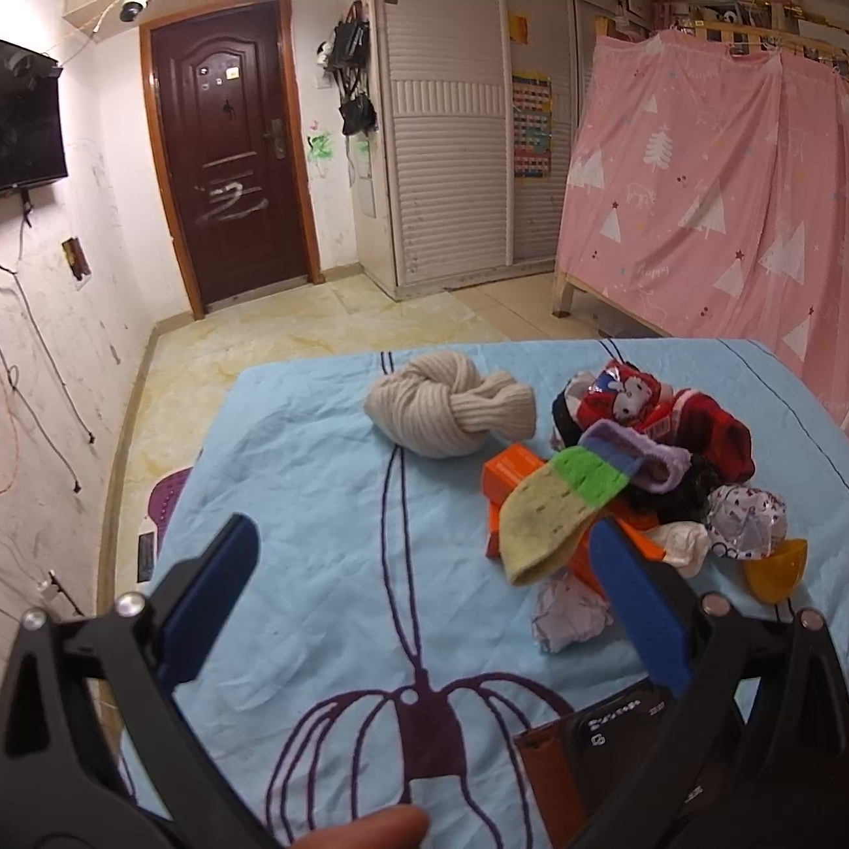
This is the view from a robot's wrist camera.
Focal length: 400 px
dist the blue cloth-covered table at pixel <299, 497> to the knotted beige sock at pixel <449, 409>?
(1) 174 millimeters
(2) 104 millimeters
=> (2) 104 millimeters
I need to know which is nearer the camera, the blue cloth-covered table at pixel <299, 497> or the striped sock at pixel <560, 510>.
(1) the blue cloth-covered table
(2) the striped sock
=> (2) the striped sock
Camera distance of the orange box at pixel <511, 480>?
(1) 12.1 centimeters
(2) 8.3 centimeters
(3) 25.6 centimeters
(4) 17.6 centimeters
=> (4) 17.6 centimeters
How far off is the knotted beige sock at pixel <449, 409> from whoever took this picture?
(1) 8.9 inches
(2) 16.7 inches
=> (1) 8.9 inches
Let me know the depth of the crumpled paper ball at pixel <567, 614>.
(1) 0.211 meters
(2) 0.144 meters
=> (2) 0.144 meters
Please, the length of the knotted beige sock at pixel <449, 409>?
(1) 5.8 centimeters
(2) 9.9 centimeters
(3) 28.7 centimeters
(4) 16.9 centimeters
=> (2) 9.9 centimeters
